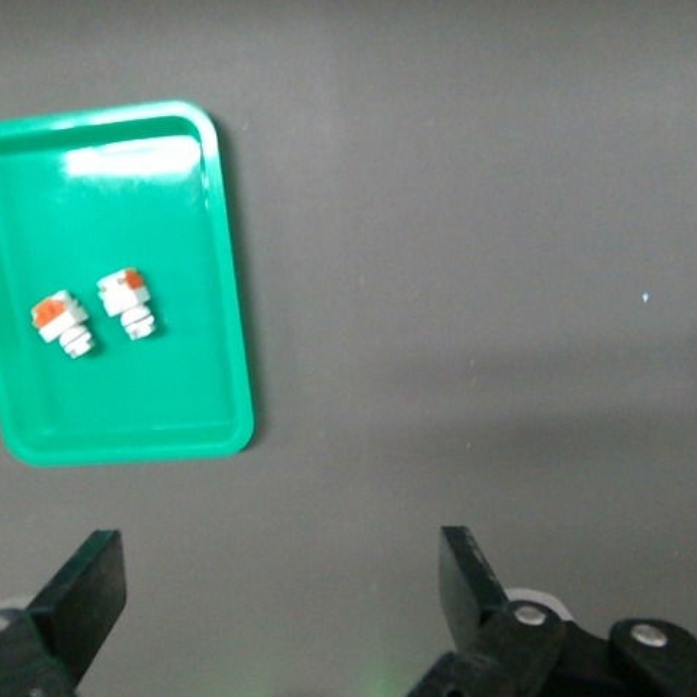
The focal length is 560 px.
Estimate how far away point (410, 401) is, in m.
0.560
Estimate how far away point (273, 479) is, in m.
0.594
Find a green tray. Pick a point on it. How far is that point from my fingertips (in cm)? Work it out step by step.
Where the fingertips would meet: at (284, 567), depth ≈ 16.4 cm
Green tray: at (64, 199), depth ≈ 54.0 cm
Forward = object depth - fingertip depth = 54.0 - 16.4 = 37.6 cm
Right of the fingertips ≈ -23.6 cm
Down from the fingertips ≈ -21.2 cm
Straight-line distance = sqrt(forward^2 + right^2 + down^2) = sqrt(37.6^2 + (-23.6)^2 + (-21.2)^2) = 49.2 cm
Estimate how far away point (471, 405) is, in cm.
55.6
